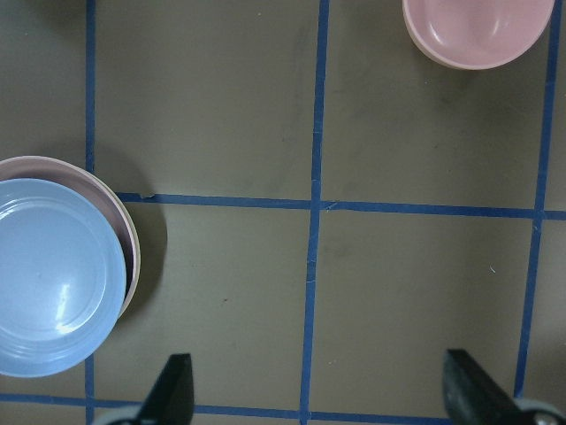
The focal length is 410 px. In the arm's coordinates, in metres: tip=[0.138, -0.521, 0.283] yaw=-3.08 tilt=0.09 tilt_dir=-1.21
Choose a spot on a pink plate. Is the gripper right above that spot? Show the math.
Pink plate: pixel (464, 34)
Where the gripper would land: (303, 257)
Error right in the picture ≈ 0.167 m
Error up in the picture ≈ 0.227 m
Picture right, in the arm's axes = (cos(yaw), sin(yaw)) = (cos(-3.08), sin(-3.08)) = (-0.998, -0.062)
Picture up, in the arm's axes = (-sin(yaw), cos(yaw)) = (0.062, -0.998)
Move = error right * picture right + error up * picture up = 0.167 * (-0.998, -0.062) + 0.227 * (0.062, -0.998) = (-0.153, -0.237) m
Target = tip + move = (0.138, -0.521) + (-0.153, -0.237) = (-0.015, -0.758) m
Length of the move = sqrt((-0.153)^2 + (-0.237)^2) = 0.282 m
Lined up (within 0.02 m)? 0.282 >= 0.02, so no
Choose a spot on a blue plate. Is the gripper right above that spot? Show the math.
Blue plate: pixel (62, 257)
Where the gripper would land: (303, 257)
Error right in the picture ≈ -0.266 m
Error up in the picture ≈ 0.004 m
Picture right, in the arm's axes = (cos(yaw), sin(yaw)) = (cos(-3.08), sin(-3.08)) = (-0.998, -0.062)
Picture up, in the arm's axes = (-sin(yaw), cos(yaw)) = (0.062, -0.998)
Move = error right * picture right + error up * picture up = -0.266 * (-0.998, -0.062) + 0.004 * (0.062, -0.998) = (0.266, 0.013) m
Target = tip + move = (0.138, -0.521) + (0.266, 0.013) = (0.404, -0.508) m
Length of the move = sqrt(0.266^2 + 0.013^2) = 0.266 m
Lined up (within 0.02 m)? 0.266 >= 0.02, so no
